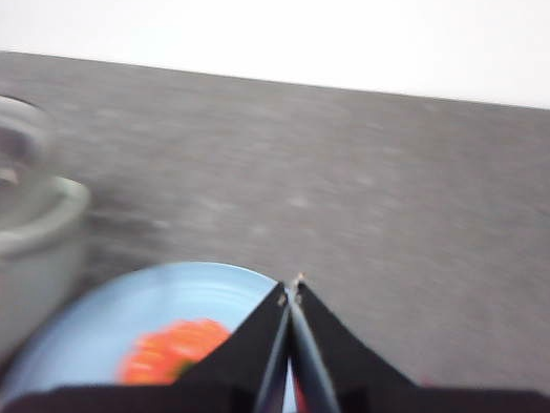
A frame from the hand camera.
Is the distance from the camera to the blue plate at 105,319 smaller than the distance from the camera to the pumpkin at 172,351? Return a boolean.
False
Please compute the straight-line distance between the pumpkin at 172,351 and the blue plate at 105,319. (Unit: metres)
That's roughly 0.11 metres.
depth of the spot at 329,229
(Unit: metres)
Approximately 0.47 metres.
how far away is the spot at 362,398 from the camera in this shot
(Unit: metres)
I'd say 0.06 metres.
